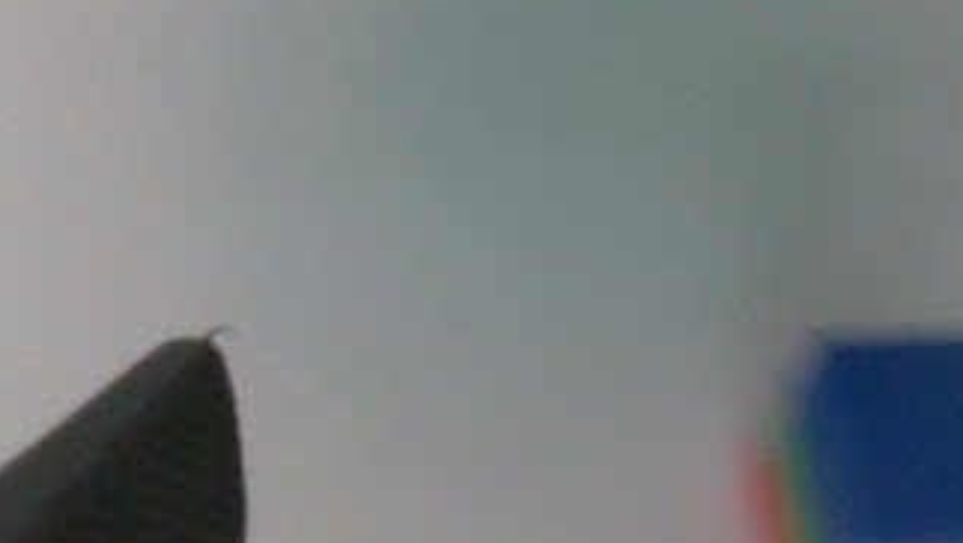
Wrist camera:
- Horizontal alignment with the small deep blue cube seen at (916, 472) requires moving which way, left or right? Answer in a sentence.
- To reach the small deep blue cube seen at (916, 472), the hand has to go right.
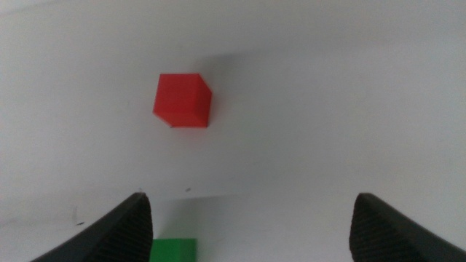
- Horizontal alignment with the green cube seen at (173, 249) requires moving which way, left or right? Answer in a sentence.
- To reach the green cube seen at (173, 249), the hand has to go left.
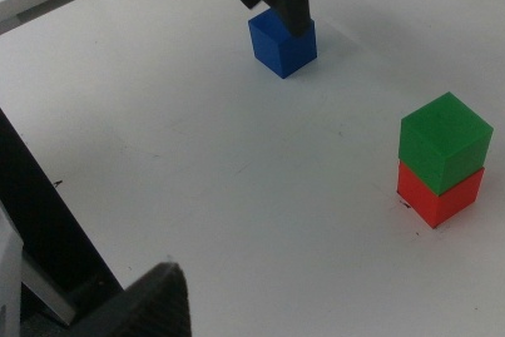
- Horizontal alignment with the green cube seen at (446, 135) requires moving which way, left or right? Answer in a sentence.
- To reach the green cube seen at (446, 135), the hand has to go right.
